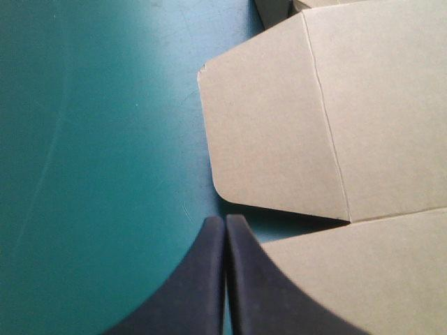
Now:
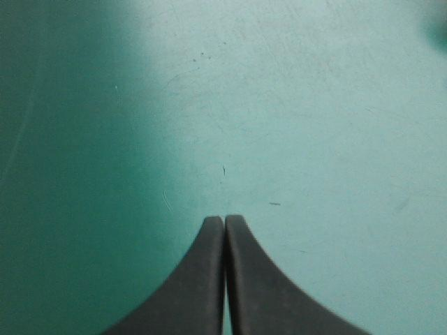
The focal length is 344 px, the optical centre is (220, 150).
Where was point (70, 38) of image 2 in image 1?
[93, 58]
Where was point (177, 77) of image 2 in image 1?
[193, 93]
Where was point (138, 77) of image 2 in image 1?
[157, 95]
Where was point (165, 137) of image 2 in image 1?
[183, 152]
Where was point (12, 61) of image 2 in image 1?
[40, 81]
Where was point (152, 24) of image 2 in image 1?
[168, 42]
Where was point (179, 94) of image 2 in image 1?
[195, 110]
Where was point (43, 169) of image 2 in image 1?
[75, 184]
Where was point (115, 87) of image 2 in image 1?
[136, 105]
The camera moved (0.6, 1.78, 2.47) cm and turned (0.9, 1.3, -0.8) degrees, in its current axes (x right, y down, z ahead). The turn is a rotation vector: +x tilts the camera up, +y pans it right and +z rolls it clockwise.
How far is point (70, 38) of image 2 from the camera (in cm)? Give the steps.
In image 1: (93, 58)
Lens distortion: small
Corrected for the turn = (93, 58) rotated by (-0.9, -1.3, 0.8) degrees = (86, 61)
Disparity in y = 61 - 38 = 23 px
Pixels from centre = 61 - 150 = -89 px
Depth = (focal length × move down - pixels from centre × move ahead) / disparity = (344 × 1.78 - (-89) × 2.47) / 23 = (612.32 - (-219.83)) / 23 = 832.15 / 23 = 36.2 cm
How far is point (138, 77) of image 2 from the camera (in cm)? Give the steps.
In image 1: (157, 95)
Lens distortion: small
Corrected for the turn = (157, 95) rotated by (-0.9, -1.3, 0.8) degrees = (150, 99)
Disparity in y = 99 - 77 = 22 px
Pixels from centre = 99 - 150 = -51 px
Depth = (focal length × move down - pixels from centre × move ahead) / disparity = (344 × 1.78 - (-51) × 2.47) / 22 = (612.32 - (-125.97)) / 22 = 738.29 / 22 = 33.6 cm
